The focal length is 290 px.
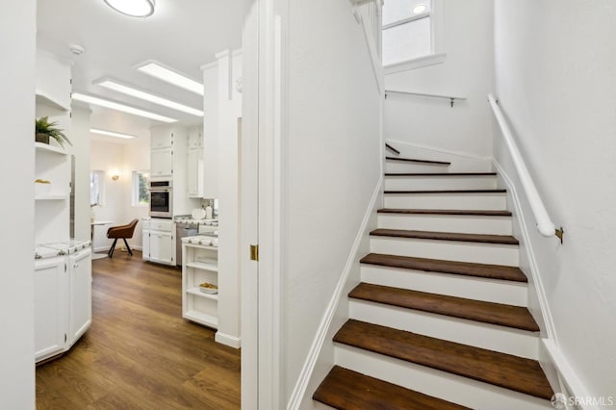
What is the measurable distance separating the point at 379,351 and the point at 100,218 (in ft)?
26.2

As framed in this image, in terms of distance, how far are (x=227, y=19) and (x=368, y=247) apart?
2159mm

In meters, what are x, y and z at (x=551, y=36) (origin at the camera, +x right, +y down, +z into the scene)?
(1.12, -0.78, 1.33)

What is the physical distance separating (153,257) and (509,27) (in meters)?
6.27

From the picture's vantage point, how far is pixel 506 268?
1.81 meters

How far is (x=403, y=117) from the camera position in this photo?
376cm

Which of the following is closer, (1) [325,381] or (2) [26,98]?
(2) [26,98]

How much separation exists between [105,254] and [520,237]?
768 cm

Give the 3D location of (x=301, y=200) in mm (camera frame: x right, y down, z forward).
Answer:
(-30, -21, 1370)

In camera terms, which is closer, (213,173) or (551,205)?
(551,205)

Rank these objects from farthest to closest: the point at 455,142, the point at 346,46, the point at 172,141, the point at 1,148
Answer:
1. the point at 172,141
2. the point at 455,142
3. the point at 346,46
4. the point at 1,148

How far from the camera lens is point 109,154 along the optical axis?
7.38 meters

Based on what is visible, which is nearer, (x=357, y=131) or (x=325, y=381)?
(x=325, y=381)

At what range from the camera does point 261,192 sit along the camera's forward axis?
1.19m

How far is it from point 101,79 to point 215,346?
3326 mm

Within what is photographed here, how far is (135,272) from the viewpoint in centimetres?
502

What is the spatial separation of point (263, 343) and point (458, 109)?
11.3 ft

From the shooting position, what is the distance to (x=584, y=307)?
1001mm

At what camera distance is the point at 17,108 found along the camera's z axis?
1.73 feet

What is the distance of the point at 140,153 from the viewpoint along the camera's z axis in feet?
23.8

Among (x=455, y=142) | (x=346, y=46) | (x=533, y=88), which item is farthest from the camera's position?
(x=455, y=142)

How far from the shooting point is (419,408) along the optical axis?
131 centimetres

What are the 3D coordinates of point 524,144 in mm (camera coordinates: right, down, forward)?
(1350, -376, 1800)
